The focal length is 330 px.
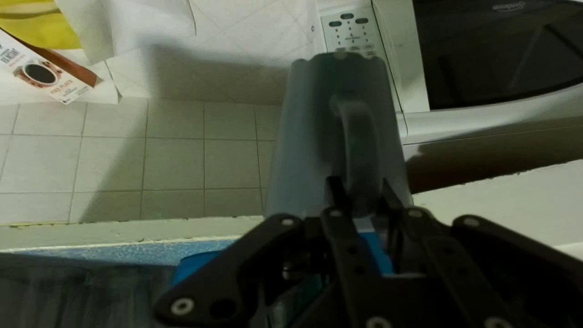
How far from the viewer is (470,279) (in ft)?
0.280

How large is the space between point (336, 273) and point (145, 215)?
590mm

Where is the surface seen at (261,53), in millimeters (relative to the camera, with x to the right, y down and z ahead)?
(-60, -208, 621)

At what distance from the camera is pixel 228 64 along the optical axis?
63.9 cm

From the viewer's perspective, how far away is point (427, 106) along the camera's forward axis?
0.402 meters

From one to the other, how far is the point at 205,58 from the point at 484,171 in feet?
1.691

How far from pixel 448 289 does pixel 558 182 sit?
309 mm

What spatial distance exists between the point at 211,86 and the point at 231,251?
638 millimetres

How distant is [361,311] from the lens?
0.236 ft

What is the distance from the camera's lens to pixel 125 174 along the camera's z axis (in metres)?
0.626

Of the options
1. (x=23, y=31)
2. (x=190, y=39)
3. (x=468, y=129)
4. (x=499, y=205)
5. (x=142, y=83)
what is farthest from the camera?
(x=142, y=83)

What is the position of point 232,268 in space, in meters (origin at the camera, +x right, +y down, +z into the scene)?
(-0.018, 0.029, 0.096)

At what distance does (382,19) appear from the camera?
455mm

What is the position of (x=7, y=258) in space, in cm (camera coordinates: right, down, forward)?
(-25.3, 8.1, 29.5)

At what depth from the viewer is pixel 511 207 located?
1.030ft

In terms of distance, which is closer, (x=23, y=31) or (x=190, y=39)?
(x=23, y=31)

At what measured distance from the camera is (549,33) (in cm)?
45.6

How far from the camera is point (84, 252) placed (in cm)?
30.9

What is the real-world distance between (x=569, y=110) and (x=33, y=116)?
0.849m

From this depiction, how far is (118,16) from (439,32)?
46.8cm

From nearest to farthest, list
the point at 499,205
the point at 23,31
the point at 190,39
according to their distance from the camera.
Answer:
the point at 499,205 → the point at 23,31 → the point at 190,39

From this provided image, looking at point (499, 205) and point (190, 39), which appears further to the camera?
point (190, 39)

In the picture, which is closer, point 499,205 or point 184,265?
point 499,205
